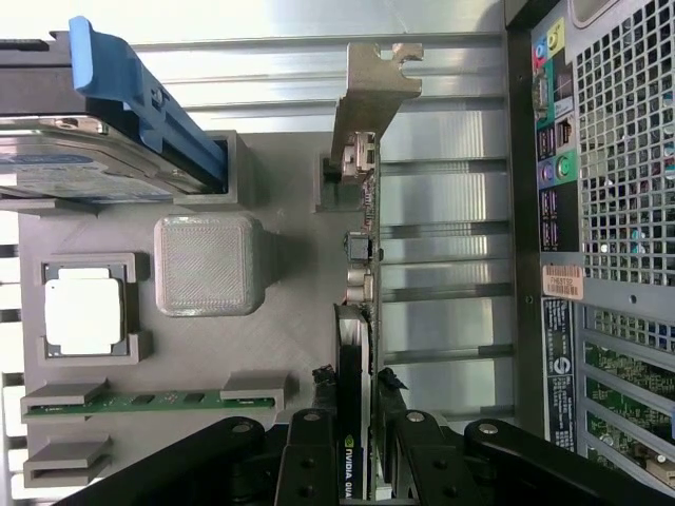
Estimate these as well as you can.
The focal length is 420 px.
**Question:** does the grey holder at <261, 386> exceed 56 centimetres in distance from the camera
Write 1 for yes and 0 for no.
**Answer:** 0

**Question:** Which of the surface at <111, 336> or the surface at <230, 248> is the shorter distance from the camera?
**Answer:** the surface at <230, 248>

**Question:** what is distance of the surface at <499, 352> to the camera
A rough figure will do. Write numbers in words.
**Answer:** twenty-six centimetres

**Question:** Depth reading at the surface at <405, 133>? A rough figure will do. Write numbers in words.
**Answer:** twenty-six centimetres

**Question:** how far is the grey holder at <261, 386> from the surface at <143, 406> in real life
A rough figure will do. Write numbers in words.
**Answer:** seven centimetres

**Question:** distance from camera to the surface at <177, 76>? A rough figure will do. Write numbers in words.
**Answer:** twenty-six centimetres

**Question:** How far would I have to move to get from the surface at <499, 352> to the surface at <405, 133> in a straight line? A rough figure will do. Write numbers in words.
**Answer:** fifteen centimetres

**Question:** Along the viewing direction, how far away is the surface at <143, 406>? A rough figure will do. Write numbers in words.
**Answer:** twenty-three centimetres

